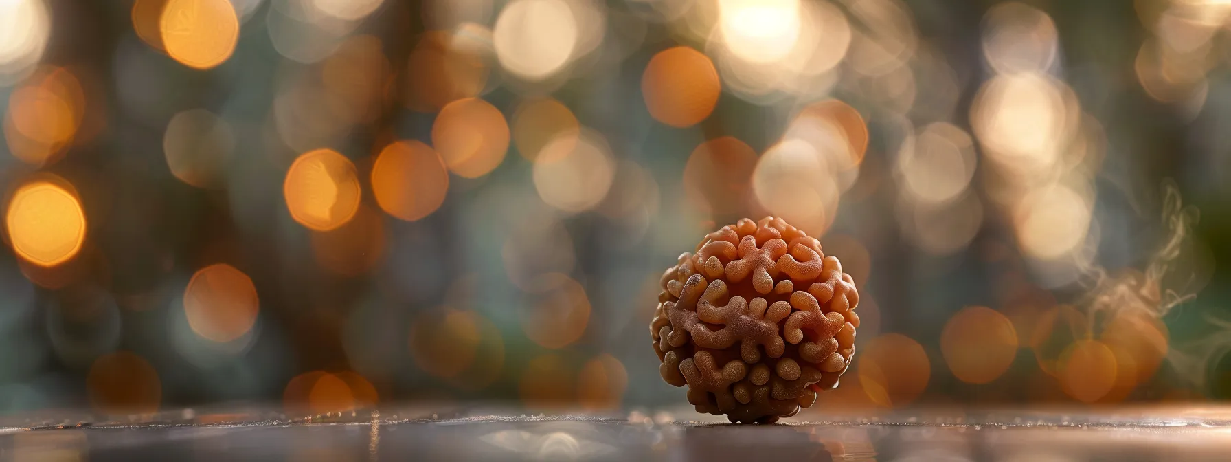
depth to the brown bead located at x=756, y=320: 0.111 meters.
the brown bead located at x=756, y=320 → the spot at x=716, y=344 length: 0.005 meters.
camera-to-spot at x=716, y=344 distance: 0.111 meters.
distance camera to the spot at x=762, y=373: 0.112 meters.
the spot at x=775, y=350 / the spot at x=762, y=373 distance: 0.003 meters.
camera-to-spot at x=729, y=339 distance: 0.111 meters.
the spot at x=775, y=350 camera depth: 0.111 meters.
